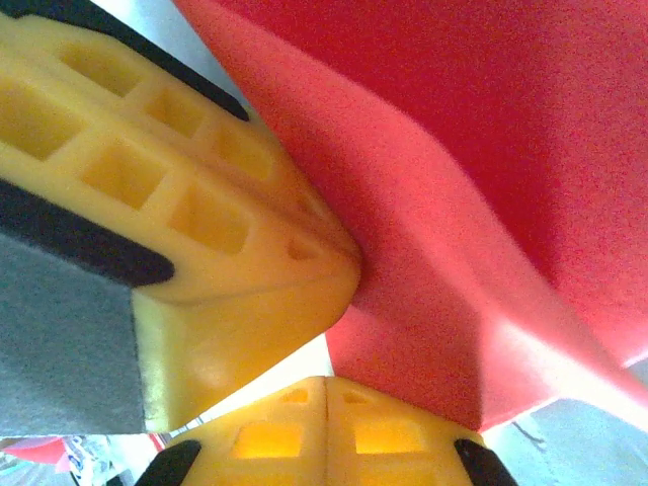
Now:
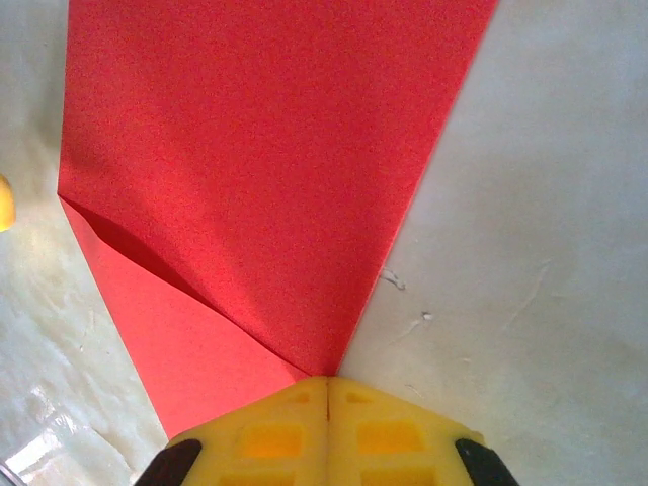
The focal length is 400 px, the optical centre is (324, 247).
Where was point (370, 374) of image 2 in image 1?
moved
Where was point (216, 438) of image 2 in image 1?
on the gripper
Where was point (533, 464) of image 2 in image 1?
out of view
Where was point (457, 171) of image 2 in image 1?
out of view
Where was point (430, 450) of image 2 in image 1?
on the gripper
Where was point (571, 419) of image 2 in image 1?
out of view
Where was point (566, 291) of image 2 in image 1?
out of view
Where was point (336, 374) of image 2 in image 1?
moved
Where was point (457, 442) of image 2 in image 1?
on the gripper
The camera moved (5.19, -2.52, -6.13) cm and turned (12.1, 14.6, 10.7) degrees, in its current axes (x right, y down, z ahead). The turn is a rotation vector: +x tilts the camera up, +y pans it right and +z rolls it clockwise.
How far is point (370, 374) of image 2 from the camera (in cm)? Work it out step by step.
Same point in image 1: it moved, so can't triangulate
Depth ≈ 8.7 cm
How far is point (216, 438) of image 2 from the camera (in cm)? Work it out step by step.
Same point in image 1: it moves with the camera, so can't triangulate
Depth ≈ 6.4 cm
